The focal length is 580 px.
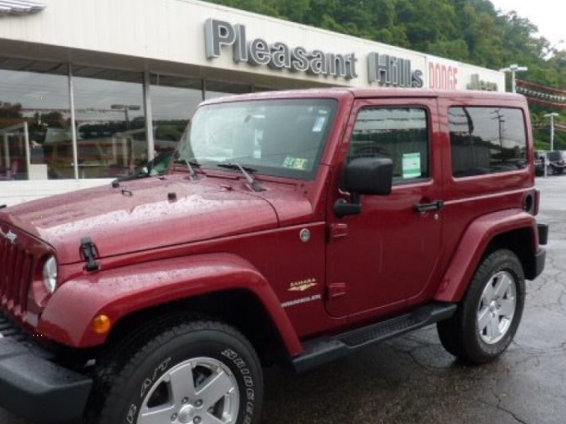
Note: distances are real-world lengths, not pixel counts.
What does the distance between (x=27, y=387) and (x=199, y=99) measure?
561 inches

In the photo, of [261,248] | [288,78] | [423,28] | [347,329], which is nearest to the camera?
[261,248]

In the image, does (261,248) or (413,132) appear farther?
(413,132)

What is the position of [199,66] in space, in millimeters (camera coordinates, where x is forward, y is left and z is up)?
(14017, 2046, 3552)

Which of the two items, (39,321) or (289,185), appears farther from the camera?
(289,185)

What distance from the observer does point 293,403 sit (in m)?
3.52

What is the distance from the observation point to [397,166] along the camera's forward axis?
354 cm

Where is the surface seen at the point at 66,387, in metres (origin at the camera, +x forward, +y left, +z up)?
(2.19, 0.84, -0.68)

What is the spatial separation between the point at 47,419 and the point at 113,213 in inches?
39.2

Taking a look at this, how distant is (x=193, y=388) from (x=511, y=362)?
8.84 ft

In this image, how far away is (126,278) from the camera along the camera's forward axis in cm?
236

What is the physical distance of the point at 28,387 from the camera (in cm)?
220

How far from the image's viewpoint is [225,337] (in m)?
2.55

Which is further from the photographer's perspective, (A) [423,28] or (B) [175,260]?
(A) [423,28]

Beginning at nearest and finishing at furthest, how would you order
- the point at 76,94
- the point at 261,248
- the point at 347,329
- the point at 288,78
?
the point at 261,248 < the point at 347,329 < the point at 76,94 < the point at 288,78

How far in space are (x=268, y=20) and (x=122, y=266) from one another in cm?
1400

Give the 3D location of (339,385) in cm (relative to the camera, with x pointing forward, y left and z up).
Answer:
(379, -37, -114)

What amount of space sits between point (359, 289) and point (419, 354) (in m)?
1.37

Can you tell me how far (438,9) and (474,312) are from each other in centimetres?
6035

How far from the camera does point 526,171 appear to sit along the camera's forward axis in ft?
14.8

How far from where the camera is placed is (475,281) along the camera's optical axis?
3.94 m

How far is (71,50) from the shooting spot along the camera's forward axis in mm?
11925

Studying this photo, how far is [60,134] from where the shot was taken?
13170 mm
